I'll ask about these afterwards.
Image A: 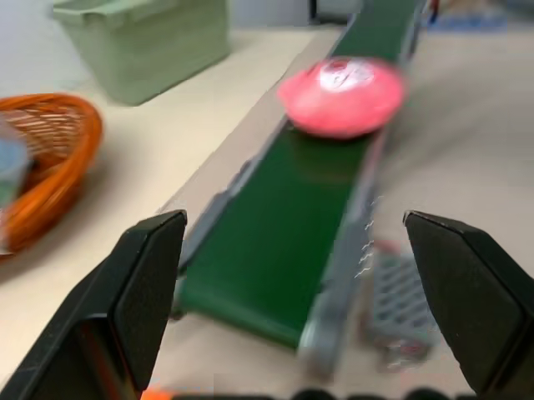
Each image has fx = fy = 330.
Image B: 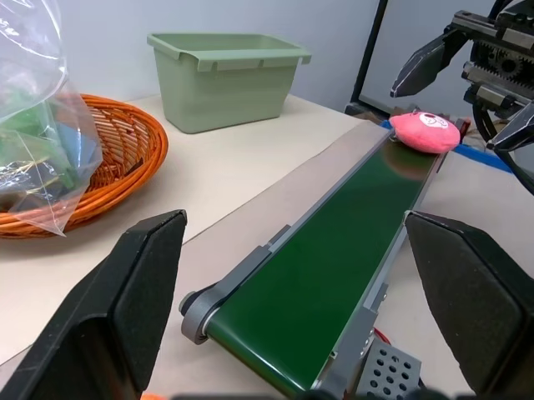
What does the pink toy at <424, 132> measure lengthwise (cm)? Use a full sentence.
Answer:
The true length of the pink toy at <424, 132>, not its pixel size, is 10.5 cm.
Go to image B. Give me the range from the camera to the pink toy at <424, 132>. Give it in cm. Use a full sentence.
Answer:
The estimated depth of the pink toy at <424, 132> from the camera is 47.5 cm.
